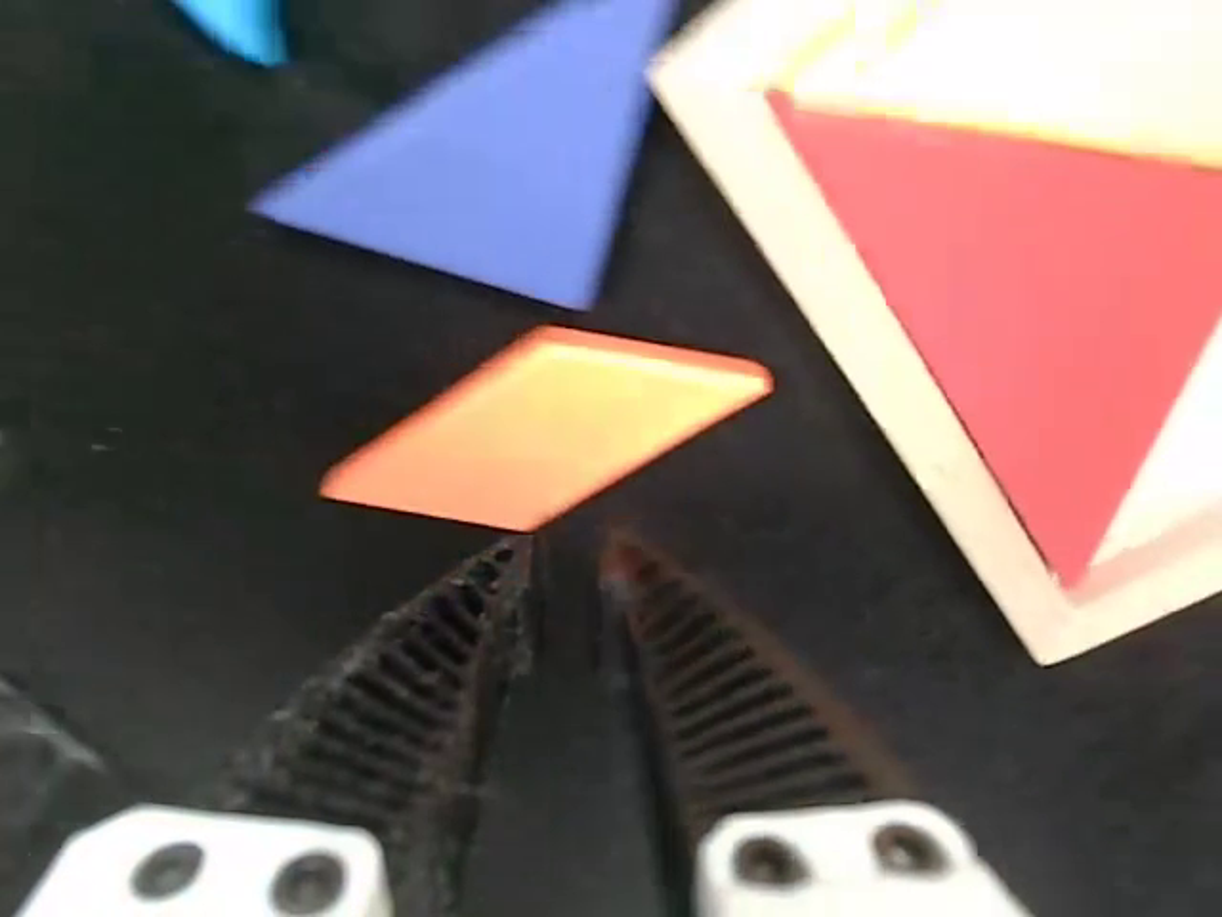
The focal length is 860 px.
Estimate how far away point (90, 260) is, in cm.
13.2
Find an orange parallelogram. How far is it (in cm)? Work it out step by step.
Location: (545, 425)
Opposite edges: (499, 353), (583, 499)
Size in the image = √((583 − 499)² + (499 − 353)²) = 168 px
Physical size ≈ 2.9 cm
Distance = focal length × physical size ÷ size in the image = 860 × 2.9 ÷ 168 = 14.8 cm
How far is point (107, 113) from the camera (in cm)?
12.2
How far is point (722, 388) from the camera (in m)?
0.137
